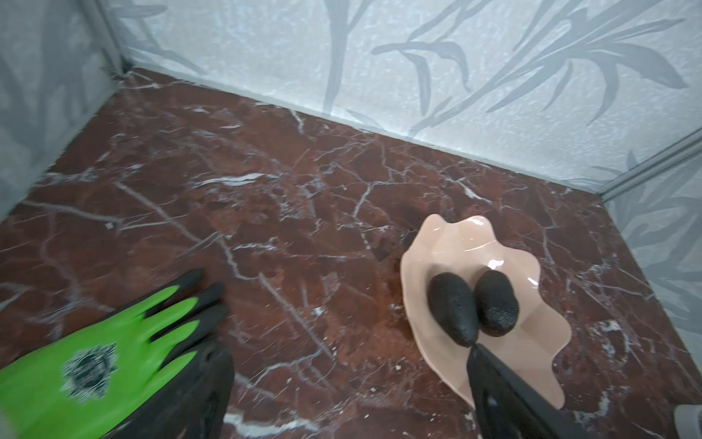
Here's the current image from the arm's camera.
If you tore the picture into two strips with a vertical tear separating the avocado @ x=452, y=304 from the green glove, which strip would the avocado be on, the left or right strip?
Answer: right
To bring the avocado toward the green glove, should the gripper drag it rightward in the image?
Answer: no
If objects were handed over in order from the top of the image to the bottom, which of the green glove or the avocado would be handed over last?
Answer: the green glove
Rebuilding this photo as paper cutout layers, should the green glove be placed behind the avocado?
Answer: no
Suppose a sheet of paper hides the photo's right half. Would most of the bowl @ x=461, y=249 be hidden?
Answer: yes
